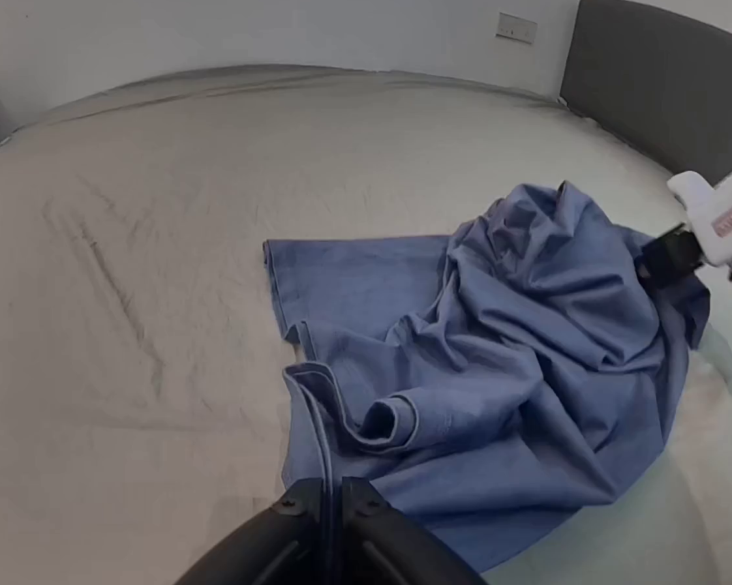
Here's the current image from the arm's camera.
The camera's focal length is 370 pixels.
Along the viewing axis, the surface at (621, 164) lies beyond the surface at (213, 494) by 24 in.
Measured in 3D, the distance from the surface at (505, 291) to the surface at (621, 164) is 32 in.
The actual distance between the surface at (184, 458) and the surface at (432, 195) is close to 16 in.
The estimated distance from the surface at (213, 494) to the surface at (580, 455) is 8 in.
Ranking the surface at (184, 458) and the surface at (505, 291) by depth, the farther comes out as the surface at (505, 291).
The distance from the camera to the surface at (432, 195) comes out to 18 in.
